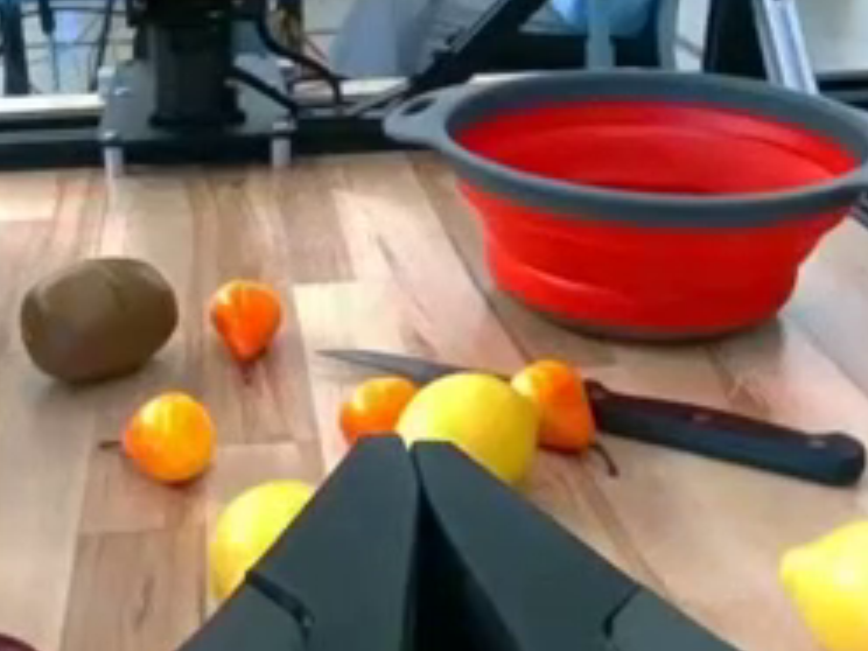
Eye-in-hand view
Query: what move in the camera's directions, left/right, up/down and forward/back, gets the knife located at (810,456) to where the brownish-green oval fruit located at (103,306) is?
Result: Left 278mm; up 57mm; forward 65mm.
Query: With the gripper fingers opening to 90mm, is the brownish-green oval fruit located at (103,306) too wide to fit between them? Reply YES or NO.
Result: NO.
